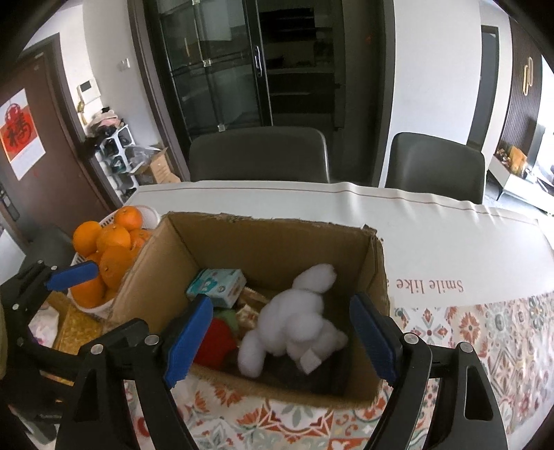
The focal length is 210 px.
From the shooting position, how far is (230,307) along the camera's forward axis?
0.251m

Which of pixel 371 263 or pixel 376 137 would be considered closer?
pixel 371 263

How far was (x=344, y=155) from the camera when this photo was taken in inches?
57.74

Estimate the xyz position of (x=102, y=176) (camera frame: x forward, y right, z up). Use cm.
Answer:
(128.9, -151.5, 52.5)

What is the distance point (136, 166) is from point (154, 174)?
6.77 inches

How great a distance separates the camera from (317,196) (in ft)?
1.485

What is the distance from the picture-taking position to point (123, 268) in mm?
246

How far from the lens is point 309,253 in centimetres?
21.8

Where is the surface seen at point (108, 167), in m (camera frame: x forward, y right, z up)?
(1.298, -1.459, 0.599)

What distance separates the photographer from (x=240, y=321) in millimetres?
248

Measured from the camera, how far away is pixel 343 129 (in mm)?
1312

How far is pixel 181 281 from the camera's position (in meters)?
0.262

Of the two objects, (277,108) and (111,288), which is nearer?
(111,288)

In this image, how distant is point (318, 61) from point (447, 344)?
1528 mm

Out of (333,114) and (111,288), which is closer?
(111,288)

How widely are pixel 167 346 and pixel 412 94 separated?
4.466ft

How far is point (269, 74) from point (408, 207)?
1.303 meters

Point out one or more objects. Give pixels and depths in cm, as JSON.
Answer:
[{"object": "white plush toy", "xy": [294, 322], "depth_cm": 18.5}, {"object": "open cardboard box", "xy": [270, 242], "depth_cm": 21.9}, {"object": "teal tissue pack", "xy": [216, 285], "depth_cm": 25.6}]
